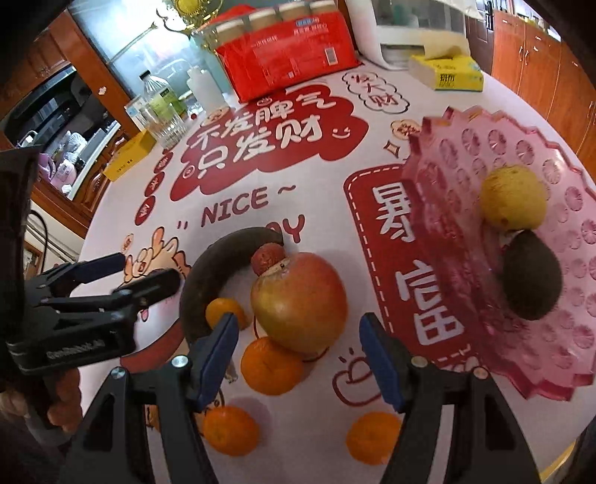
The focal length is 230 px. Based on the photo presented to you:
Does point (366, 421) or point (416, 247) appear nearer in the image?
point (366, 421)

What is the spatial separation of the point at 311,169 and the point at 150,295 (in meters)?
0.215

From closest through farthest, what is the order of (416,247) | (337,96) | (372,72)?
(416,247) < (337,96) < (372,72)

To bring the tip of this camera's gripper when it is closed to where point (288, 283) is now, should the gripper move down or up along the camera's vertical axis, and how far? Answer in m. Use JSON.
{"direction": "up", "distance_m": 0.020}

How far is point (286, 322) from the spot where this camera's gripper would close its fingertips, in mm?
9

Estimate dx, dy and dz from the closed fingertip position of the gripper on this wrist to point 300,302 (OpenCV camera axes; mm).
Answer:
(0, -10, -1)

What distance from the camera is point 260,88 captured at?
37.0 centimetres

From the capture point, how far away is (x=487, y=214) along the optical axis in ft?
0.471

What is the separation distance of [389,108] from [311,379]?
0.368 metres

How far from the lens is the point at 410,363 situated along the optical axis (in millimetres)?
70

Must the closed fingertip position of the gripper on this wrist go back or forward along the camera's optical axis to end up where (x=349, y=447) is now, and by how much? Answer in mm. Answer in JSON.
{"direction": "back", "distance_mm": 20}

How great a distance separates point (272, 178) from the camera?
0.867ft

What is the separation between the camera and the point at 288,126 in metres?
0.312

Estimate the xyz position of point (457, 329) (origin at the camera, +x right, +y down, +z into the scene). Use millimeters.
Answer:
(127, 58, 142)

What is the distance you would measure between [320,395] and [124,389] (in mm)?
141

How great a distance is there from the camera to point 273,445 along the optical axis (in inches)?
5.47

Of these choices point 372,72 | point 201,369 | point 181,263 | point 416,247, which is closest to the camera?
point 201,369

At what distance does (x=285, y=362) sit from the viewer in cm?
14.1

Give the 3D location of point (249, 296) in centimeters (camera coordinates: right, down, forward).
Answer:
(-4.6, 3.8, 20.5)

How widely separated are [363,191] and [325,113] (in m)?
0.180

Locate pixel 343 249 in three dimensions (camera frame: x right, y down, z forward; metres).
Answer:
(0.040, -0.006, 0.200)

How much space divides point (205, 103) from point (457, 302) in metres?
0.617

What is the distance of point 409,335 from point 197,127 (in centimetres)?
54.4

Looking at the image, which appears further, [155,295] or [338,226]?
[338,226]

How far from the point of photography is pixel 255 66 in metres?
0.327

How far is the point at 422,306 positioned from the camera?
159 millimetres
